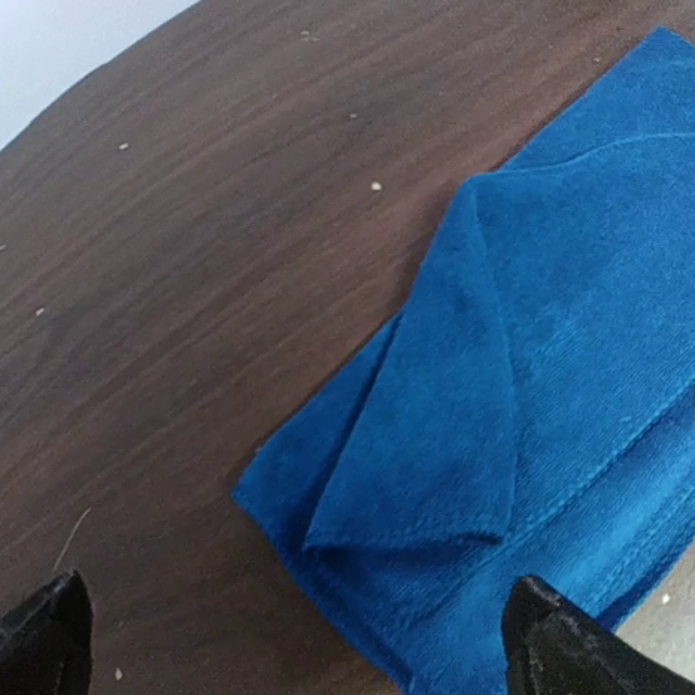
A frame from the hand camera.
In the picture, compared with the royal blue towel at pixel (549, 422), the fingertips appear lower.
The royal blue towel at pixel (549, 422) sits 11.2cm from the gripper's fingertips.
